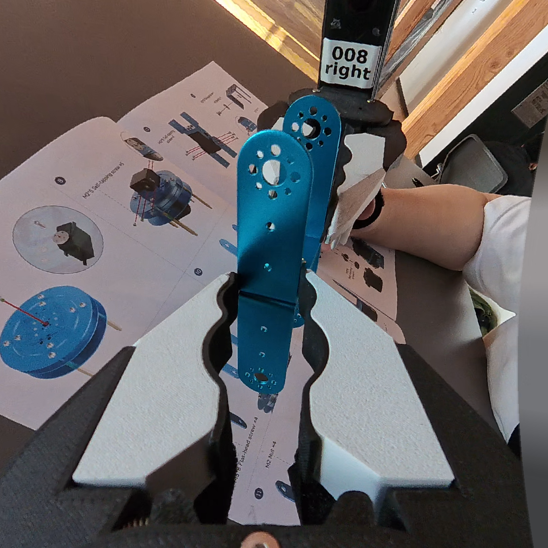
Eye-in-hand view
nearer to lens (the surface at (108,45) / the surface at (525,44)) ... The surface at (108,45).
the surface at (104,32) compared to the surface at (347,6), nearer ... The surface at (347,6).
camera proximity the surface at (187,341) vs the surface at (518,41) ... The surface at (187,341).
the surface at (74,169) range from camera ... 21.4 cm.
distance between the surface at (347,6) and the surface at (108,45) ... 21.6 cm.
